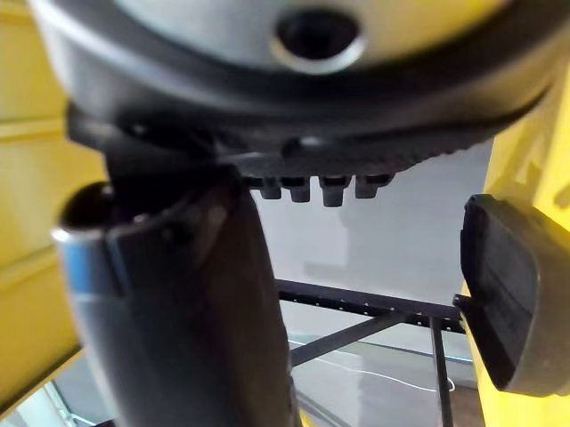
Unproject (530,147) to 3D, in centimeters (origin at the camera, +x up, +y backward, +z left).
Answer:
(2.7, -10.1, -9.0)

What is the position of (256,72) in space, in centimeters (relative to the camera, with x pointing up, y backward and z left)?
(2.6, -4.9, 0.6)

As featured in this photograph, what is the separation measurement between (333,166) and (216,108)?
0.095 feet

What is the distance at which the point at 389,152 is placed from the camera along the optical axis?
6.1 centimetres

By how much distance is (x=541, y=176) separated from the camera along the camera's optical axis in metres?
0.094

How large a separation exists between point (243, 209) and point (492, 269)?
112 millimetres

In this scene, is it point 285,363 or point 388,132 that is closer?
point 388,132

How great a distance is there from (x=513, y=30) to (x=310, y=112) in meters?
0.038

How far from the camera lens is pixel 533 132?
10.3cm

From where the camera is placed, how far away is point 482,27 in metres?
0.046

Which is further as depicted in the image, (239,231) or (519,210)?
(519,210)

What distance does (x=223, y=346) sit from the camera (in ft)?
0.203

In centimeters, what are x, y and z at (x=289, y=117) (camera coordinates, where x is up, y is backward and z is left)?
(1.9, -5.3, 0.0)

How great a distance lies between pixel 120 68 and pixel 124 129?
0.011m

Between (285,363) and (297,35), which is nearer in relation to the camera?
(297,35)

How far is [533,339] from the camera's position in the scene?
3.41 inches

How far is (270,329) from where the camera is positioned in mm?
73

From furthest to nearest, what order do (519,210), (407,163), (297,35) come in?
1. (519,210)
2. (407,163)
3. (297,35)

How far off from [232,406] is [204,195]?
54 mm

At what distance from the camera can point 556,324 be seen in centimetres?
8.6

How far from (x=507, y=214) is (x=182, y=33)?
0.125 meters

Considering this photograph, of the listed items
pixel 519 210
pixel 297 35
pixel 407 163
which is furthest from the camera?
pixel 519 210

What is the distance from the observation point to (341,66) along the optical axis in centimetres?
4.9
